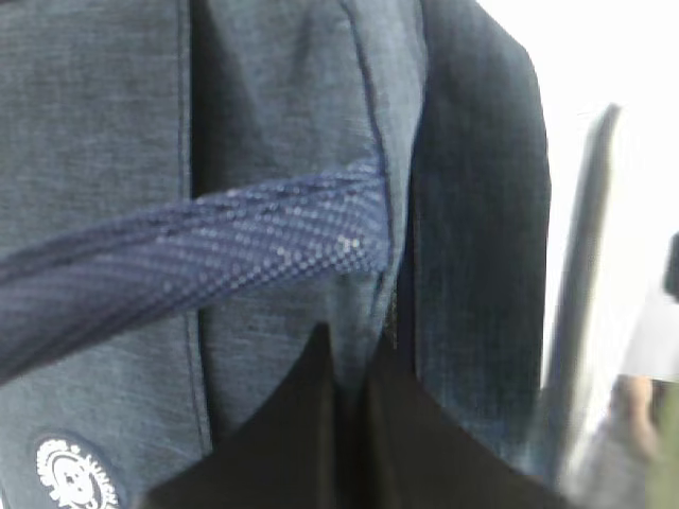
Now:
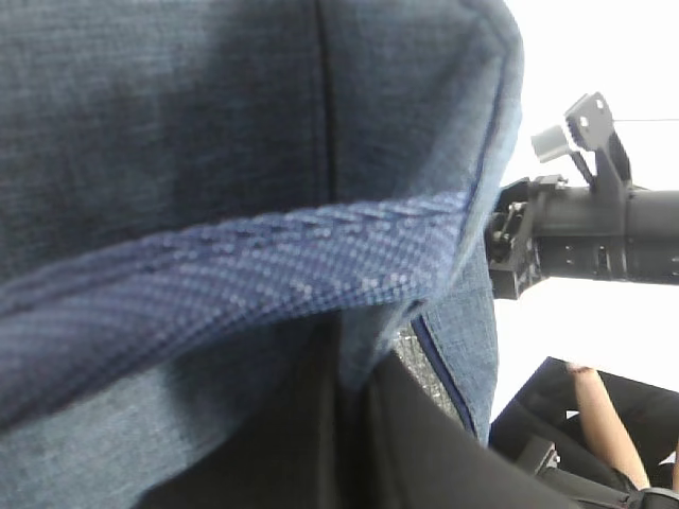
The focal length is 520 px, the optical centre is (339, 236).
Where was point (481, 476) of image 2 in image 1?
on the gripper
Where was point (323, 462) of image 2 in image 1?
on the gripper
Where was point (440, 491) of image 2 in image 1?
on the gripper
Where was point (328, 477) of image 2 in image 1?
on the gripper
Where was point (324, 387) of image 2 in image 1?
on the gripper
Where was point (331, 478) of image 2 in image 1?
on the gripper
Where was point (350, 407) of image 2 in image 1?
on the gripper
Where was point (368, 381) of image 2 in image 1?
on the gripper
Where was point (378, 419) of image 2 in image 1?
on the gripper
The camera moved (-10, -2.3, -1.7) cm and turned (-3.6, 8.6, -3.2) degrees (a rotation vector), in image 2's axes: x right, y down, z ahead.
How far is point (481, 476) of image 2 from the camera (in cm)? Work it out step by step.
Match in image 1: it moves with the camera, so can't triangulate
Depth by eye: about 6.4 cm
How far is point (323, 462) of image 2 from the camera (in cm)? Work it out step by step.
Match in image 1: it moves with the camera, so can't triangulate
Depth by eye: about 6.6 cm
